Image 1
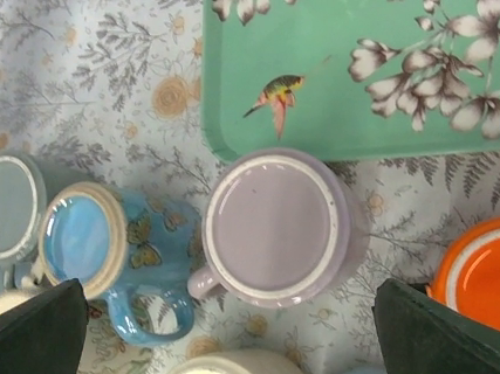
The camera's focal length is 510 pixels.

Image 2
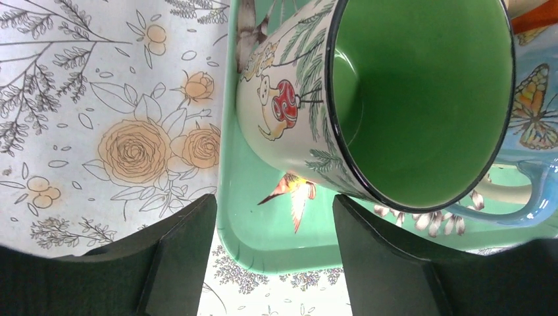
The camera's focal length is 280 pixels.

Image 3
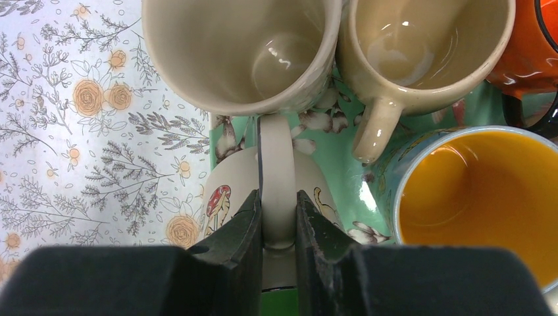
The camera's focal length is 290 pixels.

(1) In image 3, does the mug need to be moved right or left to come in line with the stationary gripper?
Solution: left
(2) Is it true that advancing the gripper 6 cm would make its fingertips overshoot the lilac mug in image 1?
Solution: no
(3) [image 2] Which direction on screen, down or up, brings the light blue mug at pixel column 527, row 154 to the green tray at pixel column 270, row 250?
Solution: down
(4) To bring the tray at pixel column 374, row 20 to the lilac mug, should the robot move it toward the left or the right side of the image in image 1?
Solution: left
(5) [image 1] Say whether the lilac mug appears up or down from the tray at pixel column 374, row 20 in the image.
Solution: down
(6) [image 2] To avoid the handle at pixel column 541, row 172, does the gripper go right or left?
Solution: left
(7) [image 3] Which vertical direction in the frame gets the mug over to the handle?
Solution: down
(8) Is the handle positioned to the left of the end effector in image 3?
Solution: no
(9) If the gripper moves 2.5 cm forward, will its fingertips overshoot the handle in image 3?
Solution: no
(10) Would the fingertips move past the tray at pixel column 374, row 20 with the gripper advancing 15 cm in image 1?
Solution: no
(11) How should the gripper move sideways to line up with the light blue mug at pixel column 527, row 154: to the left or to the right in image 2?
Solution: right
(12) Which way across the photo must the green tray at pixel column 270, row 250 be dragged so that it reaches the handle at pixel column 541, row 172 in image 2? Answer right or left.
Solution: right
